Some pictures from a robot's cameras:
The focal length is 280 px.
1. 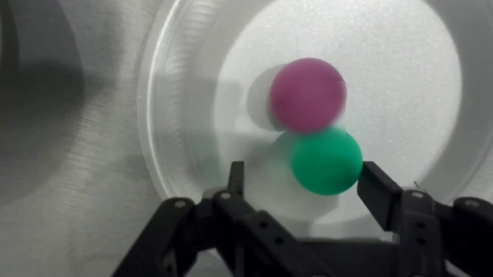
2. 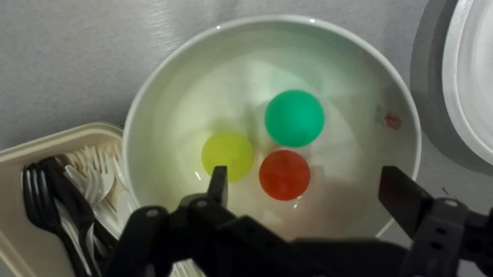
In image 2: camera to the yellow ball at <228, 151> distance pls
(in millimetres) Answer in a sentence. From the lens, the yellow ball at <228, 151> is about 204 millimeters away.
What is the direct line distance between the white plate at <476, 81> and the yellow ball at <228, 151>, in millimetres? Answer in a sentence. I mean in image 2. The straight-line distance between the white plate at <476, 81> and the yellow ball at <228, 151> is 200 millimeters.
